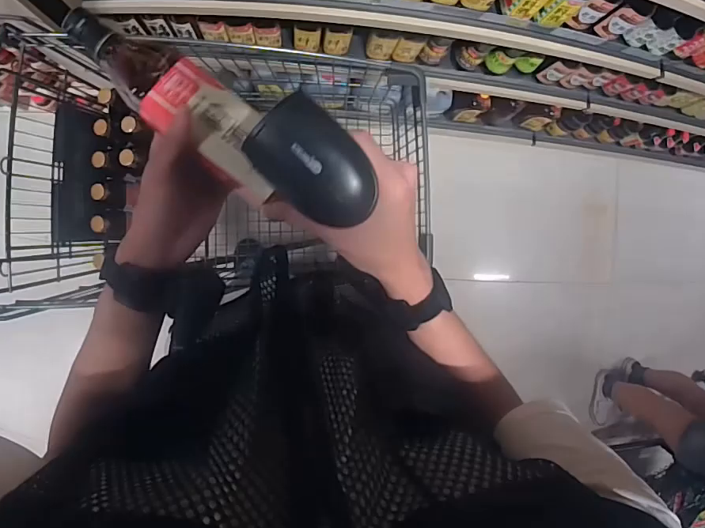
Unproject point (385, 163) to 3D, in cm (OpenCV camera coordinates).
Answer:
(2.5, -7.5, 36.1)

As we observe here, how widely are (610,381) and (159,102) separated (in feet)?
6.210

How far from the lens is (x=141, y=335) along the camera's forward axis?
1.253 ft

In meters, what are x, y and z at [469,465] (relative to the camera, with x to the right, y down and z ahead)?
(0.072, 0.123, 0.272)

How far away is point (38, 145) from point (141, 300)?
0.564 m

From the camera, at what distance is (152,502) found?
0.218 meters

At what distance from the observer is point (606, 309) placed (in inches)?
72.75

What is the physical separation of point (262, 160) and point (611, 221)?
181.2 cm

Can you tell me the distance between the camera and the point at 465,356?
0.441m

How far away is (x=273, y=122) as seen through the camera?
324 mm

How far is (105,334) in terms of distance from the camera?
375mm

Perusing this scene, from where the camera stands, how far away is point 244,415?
30.1 cm

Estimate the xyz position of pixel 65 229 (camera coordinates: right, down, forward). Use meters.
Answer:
(-0.526, -0.050, 0.788)

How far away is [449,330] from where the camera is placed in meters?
0.439

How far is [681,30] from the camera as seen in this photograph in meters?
0.709
